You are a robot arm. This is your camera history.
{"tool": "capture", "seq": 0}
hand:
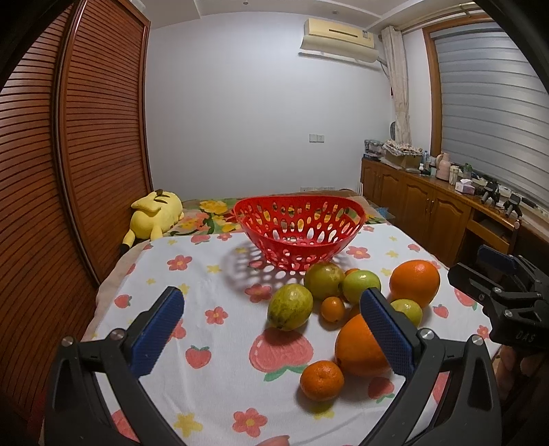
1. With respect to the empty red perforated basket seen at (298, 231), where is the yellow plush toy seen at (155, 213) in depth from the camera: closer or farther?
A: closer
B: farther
B: farther
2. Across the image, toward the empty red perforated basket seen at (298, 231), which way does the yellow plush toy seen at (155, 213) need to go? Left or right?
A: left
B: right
B: right
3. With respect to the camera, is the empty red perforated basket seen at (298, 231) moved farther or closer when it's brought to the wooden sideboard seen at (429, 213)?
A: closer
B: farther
B: farther
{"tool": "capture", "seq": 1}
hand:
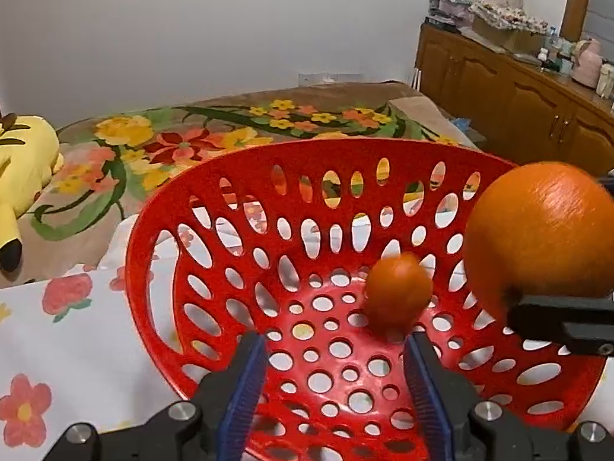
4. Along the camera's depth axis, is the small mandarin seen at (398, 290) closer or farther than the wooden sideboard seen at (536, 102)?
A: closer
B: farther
A: closer
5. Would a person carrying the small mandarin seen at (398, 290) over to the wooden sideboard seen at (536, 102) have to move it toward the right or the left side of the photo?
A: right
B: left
A: right
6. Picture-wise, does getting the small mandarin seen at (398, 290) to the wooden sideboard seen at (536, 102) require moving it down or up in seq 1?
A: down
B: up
B: up
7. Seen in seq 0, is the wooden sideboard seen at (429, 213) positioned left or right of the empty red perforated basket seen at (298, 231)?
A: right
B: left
A: right
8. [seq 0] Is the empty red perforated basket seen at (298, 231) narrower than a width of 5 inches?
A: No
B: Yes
A: No
